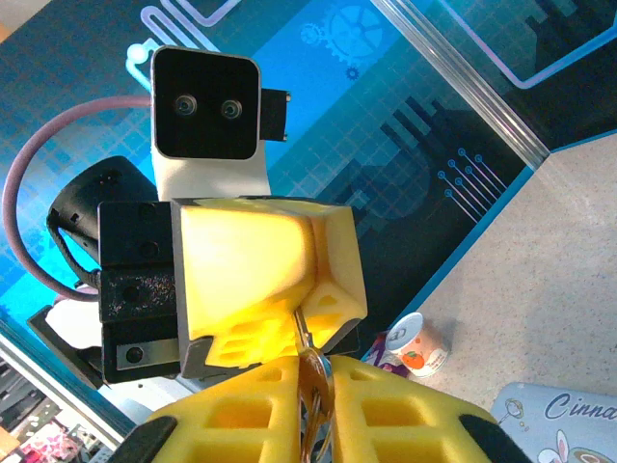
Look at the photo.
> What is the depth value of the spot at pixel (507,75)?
about 78.2 cm
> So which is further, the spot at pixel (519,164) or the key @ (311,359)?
the spot at pixel (519,164)
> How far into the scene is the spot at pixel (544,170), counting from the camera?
about 76.6 cm
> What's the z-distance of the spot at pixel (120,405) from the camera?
about 72.9 cm
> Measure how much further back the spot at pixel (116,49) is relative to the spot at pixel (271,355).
about 62.8 cm
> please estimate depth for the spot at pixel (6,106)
about 71.4 cm
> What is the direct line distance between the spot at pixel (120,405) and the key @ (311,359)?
about 80.4 cm
